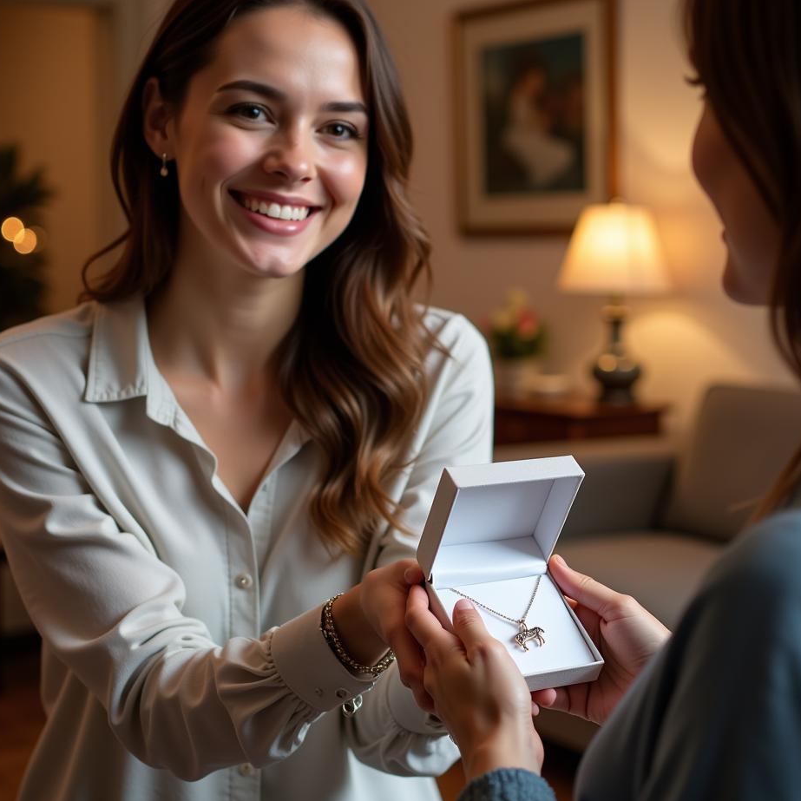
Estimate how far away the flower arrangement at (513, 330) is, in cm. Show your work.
Opposite edges: (517, 290), (516, 361)
Physical size ≈ 28.5 cm
Apparent size = √((517 − 516)² + (361 − 290)²) = 71 px
Focal length ≈ 1170 px
Depth = focal length × physical size / apparent size = 1170 × 28.5 / 71 = 469.6 cm
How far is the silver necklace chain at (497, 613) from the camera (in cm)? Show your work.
Opposite edges: (449, 590), (541, 579)
Physical size ≈ 9.5 cm
Apparent size = √((541 − 449)² + (590 − 579)²) = 93 px
Depth = focal length × physical size / apparent size = 1170 × 9.5 / 93 = 119.5 cm
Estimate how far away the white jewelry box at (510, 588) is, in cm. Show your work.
Opposite edges: (529, 459), (530, 691)
Physical size ≈ 24.0 cm
Apparent size = √((530 − 529)² + (691 − 459)²) = 232 px
Depth = focal length × physical size / apparent size = 1170 × 24.0 / 232 = 121.0 cm
